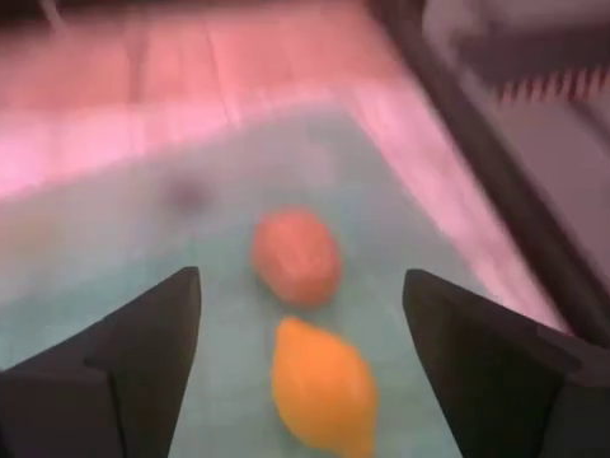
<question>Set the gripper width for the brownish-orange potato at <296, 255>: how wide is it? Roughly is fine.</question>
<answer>It's about 5 cm across.</answer>
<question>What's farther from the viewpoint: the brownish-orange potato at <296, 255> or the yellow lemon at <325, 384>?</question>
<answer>the brownish-orange potato</answer>
